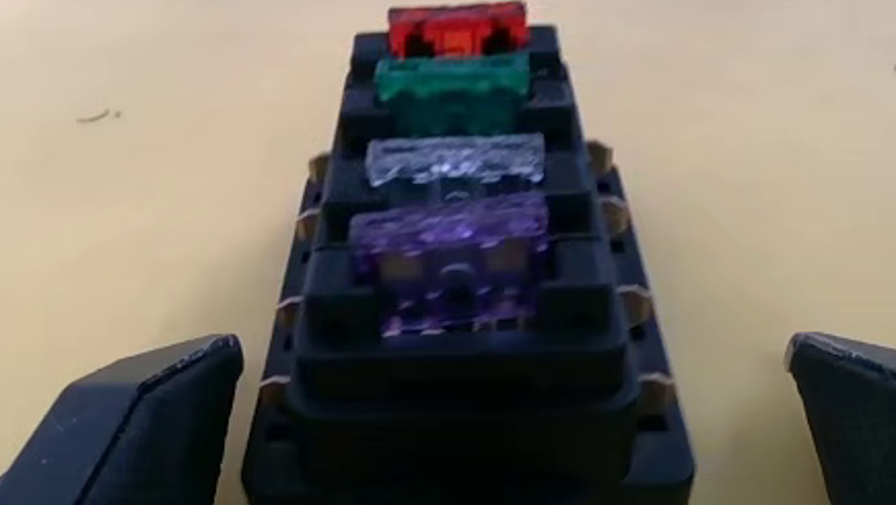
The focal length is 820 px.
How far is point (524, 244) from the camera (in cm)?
8.7
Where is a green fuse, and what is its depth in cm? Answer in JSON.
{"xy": [441, 97], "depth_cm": 11.4}
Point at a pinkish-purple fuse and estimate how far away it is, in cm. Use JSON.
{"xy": [454, 262], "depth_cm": 8.7}
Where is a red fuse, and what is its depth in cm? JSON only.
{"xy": [468, 29], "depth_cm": 12.6}
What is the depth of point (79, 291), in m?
0.129
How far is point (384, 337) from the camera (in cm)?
8.5
